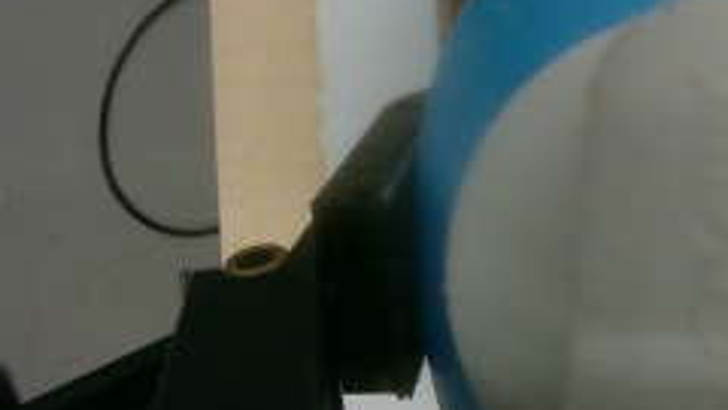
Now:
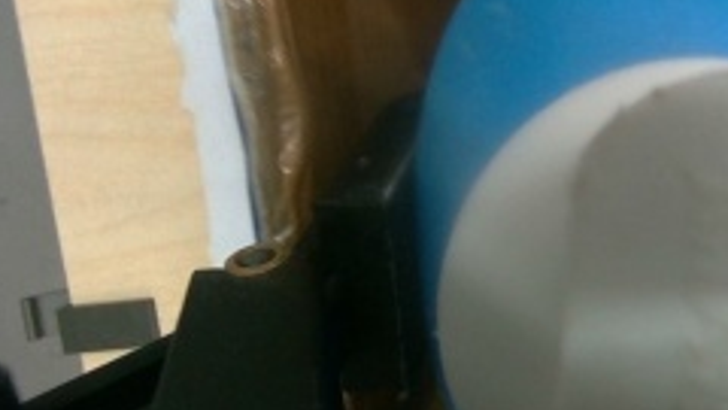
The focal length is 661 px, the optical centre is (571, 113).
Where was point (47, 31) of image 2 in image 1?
[231, 95]
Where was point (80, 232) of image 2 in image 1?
[235, 223]
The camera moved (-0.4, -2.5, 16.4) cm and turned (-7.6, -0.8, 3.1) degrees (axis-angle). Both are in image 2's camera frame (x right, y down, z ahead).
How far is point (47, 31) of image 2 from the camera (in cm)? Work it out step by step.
Same point in image 1: (231, 95)
Lens distortion: small
Without the rotation = (231, 95) rotated by (7.6, 0.8, -3.1) degrees = (236, 25)
Disparity in x = 236 − 47 = 189 px
Pixels from centre = 236 − 571 = -335 px
Depth = (focal length × move right − pixels from centre × move ahead) ÷ disparity = (661 × (-0.4) − (-335) × 16.4) ÷ 189 = (-264.4 − (-5494)) ÷ 189 = 5229.6 ÷ 189 = 27.7 cm
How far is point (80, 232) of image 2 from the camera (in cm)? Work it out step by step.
Same point in image 1: (235, 223)
Lens distortion: small
Without the rotation = (235, 223) rotated by (7.6, 0.8, -3.1) degrees = (255, 151)
Disparity in x = 255 − 80 = 175 px
Pixels from centre = 255 − 571 = -316 px
Depth = (focal length × move right − pixels from centre × move ahead) ÷ disparity = (661 × (-0.4) − (-316) × 16.4) ÷ 175 = (-264.4 − (-5182.4)) ÷ 175 = 4918 ÷ 175 = 28.1 cm
